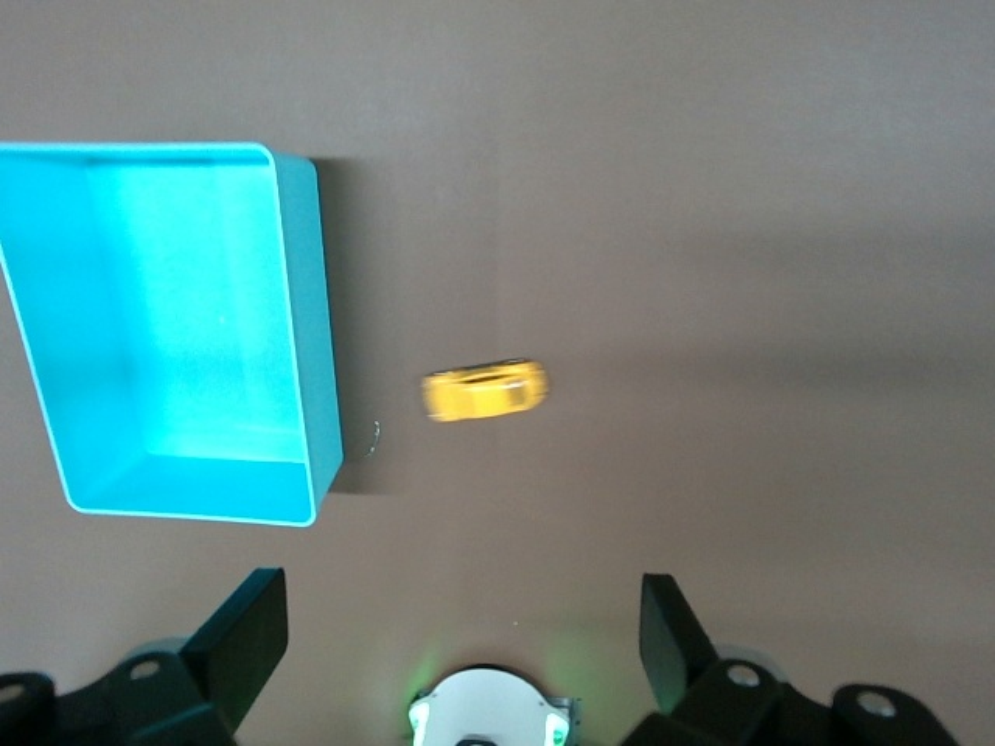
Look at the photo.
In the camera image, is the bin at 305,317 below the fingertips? No.
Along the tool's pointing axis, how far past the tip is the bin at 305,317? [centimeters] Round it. Around 35 cm forward.
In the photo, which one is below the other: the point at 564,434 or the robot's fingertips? The robot's fingertips appear below the point at 564,434 in the photo.
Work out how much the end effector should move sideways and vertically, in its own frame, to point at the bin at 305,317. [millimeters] Go 157 mm to the left and 84 mm up.
